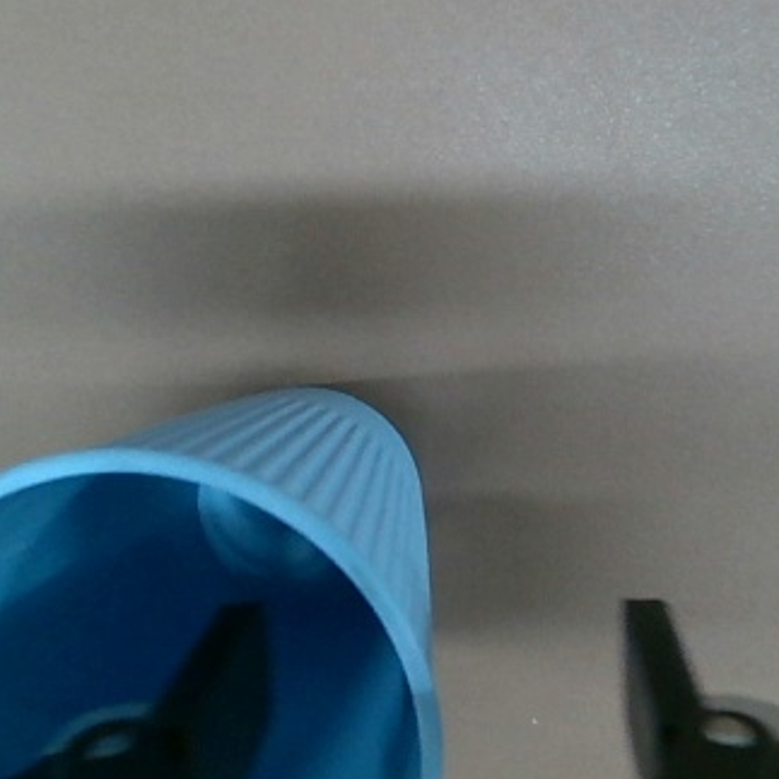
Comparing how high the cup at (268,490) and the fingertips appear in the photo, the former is higher.
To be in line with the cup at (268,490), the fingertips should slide 2 cm left.
